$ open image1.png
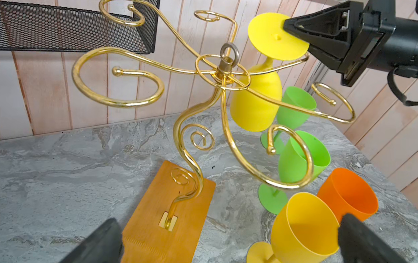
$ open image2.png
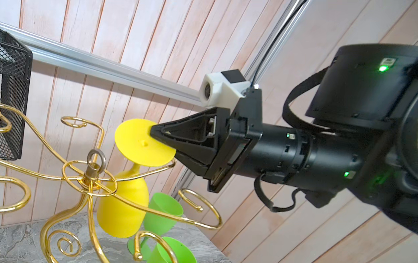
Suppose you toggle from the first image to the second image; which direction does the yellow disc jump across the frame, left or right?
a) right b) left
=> b)
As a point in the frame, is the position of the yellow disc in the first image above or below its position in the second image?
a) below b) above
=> b)
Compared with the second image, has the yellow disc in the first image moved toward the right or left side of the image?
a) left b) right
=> b)
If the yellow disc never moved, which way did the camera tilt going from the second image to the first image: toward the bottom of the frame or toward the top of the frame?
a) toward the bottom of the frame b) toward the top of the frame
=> a)
